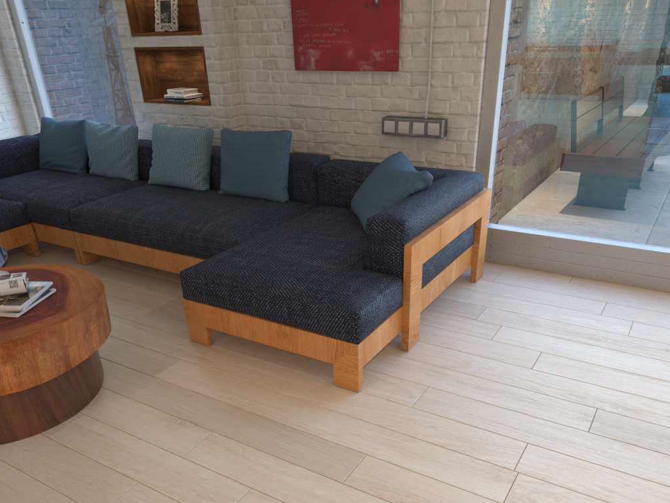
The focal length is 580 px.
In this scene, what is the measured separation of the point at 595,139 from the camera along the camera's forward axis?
131 inches

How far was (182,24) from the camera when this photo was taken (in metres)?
4.47

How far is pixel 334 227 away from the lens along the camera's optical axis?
319 centimetres

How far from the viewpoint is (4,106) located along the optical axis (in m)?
5.73

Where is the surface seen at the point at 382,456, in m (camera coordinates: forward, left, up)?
(2.03, -0.18, -0.75)

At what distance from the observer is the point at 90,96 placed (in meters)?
5.40

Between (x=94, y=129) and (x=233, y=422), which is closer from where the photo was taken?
(x=233, y=422)

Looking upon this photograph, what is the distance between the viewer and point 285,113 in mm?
4239

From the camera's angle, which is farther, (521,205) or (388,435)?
(521,205)

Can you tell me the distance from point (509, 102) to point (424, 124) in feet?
1.60

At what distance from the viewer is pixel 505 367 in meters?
2.58

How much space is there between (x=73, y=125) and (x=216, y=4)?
1.52 meters

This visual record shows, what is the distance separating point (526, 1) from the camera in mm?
3330

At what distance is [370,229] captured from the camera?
2639 mm

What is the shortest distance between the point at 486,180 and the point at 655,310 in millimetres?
1222

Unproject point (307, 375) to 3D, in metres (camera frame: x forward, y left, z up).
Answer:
(2.58, 0.13, -0.56)

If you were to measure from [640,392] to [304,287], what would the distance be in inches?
58.8

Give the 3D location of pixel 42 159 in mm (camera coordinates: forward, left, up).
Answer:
(4850, 2351, 721)

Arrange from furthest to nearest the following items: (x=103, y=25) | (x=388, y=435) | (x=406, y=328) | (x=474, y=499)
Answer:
(x=103, y=25) → (x=406, y=328) → (x=388, y=435) → (x=474, y=499)

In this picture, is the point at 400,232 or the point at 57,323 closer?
the point at 57,323

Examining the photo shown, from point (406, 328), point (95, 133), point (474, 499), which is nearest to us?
point (474, 499)

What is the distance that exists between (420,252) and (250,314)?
32.4 inches

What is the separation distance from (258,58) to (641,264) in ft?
9.14
